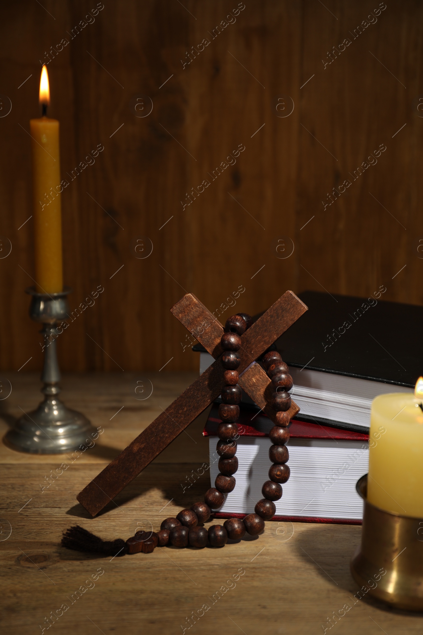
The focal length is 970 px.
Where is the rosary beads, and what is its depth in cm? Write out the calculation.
Location: (227, 465)
Opposite edges: (151, 551), (286, 364)
Apparent size = sqrt((286 - 151)**2 + (551 - 364)**2) = 231 px
True size ~ 13.8 cm
Depth = focal length * true size / apparent size = 970 * 13.8 / 231 = 57.9 cm
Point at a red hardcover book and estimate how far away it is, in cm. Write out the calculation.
Location: (308, 467)
Opposite edges: (210, 451), (355, 482)
Apparent size = sqrt((355 - 210)**2 + (482 - 451)**2) = 148 px
True size ~ 9.2 cm
Depth = focal length * true size / apparent size = 970 * 9.2 / 148 = 60.3 cm
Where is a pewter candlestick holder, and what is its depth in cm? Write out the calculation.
Location: (51, 410)
Opposite edges: (49, 453), (50, 293)
Apparent size = sqrt((50 - 49)**2 + (453 - 293)**2) = 160 px
True size ~ 11.7 cm
Depth = focal length * true size / apparent size = 970 * 11.7 / 160 = 70.9 cm
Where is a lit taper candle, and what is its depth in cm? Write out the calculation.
Location: (47, 196)
Opposite edges: (43, 67), (49, 291)
Apparent size = sqrt((49 - 43)**2 + (291 - 67)**2) = 224 px
True size ~ 15.9 cm
Depth = focal length * true size / apparent size = 970 * 15.9 / 224 = 68.9 cm
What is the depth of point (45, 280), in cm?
69.8
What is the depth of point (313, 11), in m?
0.825
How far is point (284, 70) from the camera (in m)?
0.833
